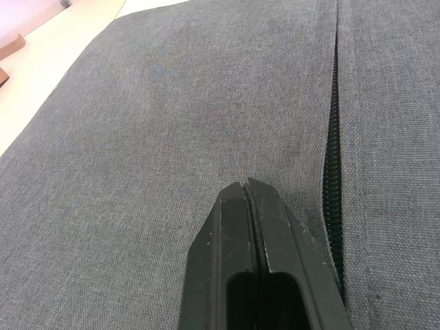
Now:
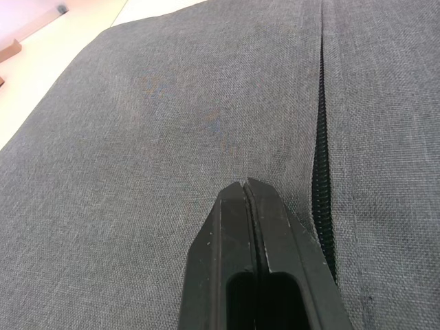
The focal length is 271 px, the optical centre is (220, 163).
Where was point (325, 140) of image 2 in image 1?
[335, 142]
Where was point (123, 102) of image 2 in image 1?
[132, 97]
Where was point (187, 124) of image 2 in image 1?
[195, 121]
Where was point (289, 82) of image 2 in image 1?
[300, 81]
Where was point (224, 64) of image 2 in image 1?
[234, 61]
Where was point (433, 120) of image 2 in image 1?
out of view
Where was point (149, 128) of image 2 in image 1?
[158, 125]
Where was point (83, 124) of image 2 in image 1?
[92, 118]
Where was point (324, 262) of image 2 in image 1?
on the gripper
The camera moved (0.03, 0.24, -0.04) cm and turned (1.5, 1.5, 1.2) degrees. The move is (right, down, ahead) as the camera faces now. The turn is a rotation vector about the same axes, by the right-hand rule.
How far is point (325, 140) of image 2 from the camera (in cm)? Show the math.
Same point in image 1: (335, 142)
Lens distortion: small
With the camera's turn undone = (335, 142) rotated by (-1.5, -1.5, -1.2) degrees = (326, 147)
Disparity in y = 147 - 140 = 7 px, too small to triangulate
Depth by eye ≈ 9.0 cm
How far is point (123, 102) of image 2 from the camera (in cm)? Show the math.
Same point in image 1: (132, 97)
Lens distortion: small
With the camera's turn undone = (132, 97) rotated by (-1.5, -1.5, -1.2) degrees = (123, 106)
Disparity in y = 106 - 102 = 4 px, too small to triangulate
Depth by eye ≈ 14.6 cm
